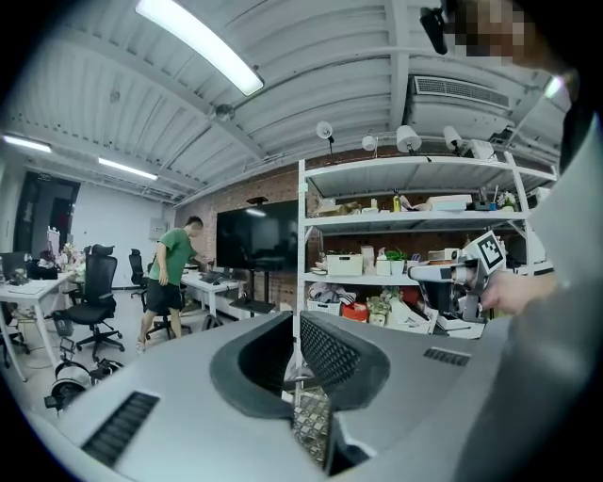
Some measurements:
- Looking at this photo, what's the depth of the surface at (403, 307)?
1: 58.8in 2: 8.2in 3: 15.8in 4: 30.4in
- 4
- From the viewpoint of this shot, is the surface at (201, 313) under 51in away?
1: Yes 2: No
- 2
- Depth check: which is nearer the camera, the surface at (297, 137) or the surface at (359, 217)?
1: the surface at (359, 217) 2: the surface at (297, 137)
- 1
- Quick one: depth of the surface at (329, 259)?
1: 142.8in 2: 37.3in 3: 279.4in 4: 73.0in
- 2
